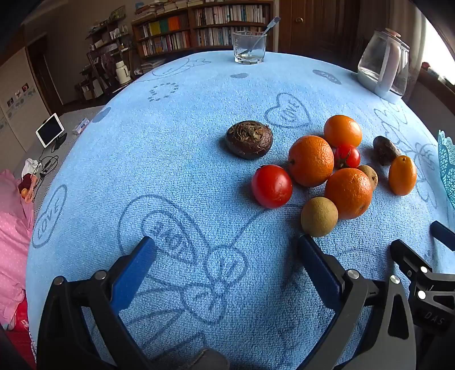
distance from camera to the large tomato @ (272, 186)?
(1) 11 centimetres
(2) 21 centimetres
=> 1
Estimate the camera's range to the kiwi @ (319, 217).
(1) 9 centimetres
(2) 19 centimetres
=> 1
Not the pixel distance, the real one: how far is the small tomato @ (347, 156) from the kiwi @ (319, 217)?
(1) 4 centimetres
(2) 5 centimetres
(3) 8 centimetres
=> 3
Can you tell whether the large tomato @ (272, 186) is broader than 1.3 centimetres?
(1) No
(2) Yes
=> 2
